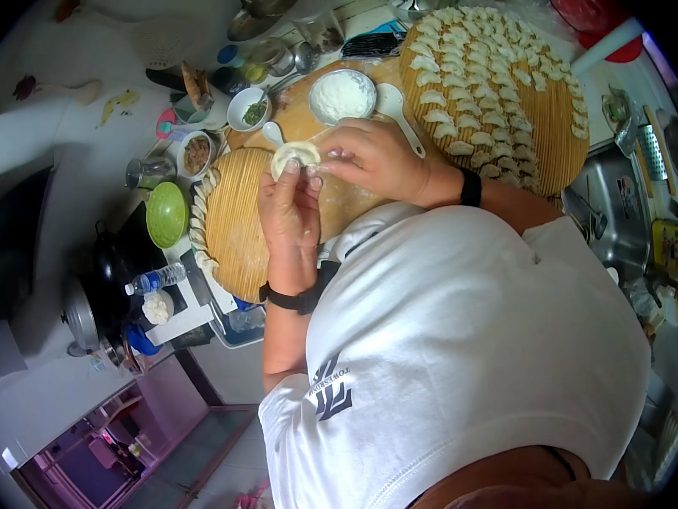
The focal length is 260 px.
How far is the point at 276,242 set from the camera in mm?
310

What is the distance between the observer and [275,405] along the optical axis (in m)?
0.272

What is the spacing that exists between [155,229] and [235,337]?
0.478 meters

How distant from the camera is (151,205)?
0.668 m

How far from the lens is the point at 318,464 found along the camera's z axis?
0.157 meters

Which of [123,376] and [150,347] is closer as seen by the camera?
[150,347]

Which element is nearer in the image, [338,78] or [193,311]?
[338,78]

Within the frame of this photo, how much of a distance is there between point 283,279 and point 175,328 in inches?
30.58

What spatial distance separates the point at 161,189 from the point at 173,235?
6.05 inches

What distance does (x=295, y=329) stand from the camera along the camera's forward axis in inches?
13.60

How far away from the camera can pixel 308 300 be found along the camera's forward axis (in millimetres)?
342

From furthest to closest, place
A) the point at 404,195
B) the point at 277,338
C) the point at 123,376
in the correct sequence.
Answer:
the point at 123,376, the point at 277,338, the point at 404,195

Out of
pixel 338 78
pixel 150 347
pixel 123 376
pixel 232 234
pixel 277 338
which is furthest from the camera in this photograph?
pixel 123 376

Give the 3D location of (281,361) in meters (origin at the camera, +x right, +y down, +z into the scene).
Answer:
(-0.083, 0.155, 0.349)

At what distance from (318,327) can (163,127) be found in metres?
0.661

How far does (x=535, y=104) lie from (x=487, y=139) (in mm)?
202

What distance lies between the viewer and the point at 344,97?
494 mm

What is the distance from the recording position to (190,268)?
0.762 m

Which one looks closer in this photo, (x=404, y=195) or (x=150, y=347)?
(x=404, y=195)

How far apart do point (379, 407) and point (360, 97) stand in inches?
21.59

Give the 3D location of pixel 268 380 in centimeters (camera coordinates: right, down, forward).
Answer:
(-10.6, 18.9, 35.1)

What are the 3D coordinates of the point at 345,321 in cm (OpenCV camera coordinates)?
(0.6, 6.3, 23.9)

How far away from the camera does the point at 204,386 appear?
183.2cm
